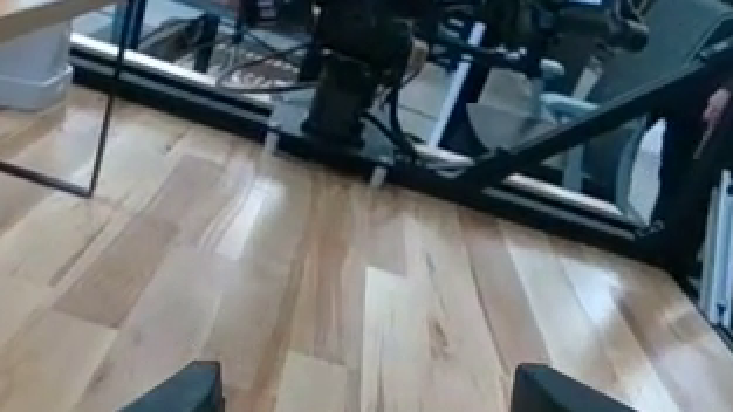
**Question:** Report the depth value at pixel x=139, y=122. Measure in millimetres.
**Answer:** Roughly 680 millimetres

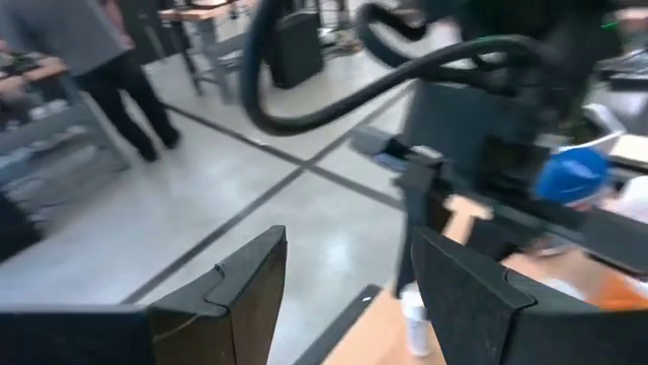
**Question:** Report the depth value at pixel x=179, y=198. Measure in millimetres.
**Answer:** Roughly 2185 millimetres

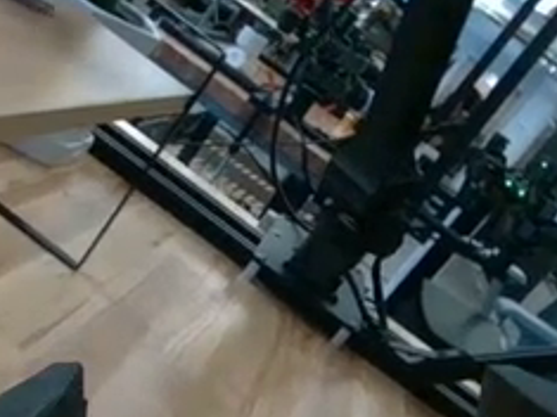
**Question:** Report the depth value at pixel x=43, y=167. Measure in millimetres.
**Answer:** Roughly 647 millimetres

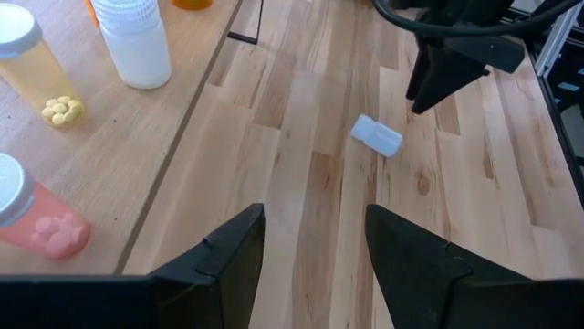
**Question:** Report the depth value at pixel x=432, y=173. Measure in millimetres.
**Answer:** Roughly 400 millimetres

